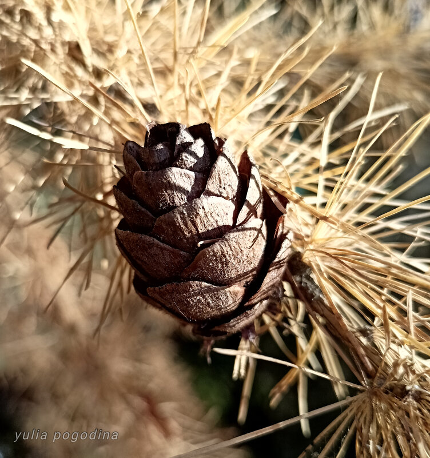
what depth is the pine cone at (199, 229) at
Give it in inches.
2.7 in.

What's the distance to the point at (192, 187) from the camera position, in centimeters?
6.9 cm.

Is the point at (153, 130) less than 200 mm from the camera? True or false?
True.

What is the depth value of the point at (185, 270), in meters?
0.069 m.

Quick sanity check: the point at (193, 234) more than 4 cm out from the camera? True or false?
True.

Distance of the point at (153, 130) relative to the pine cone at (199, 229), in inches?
0.6 in.

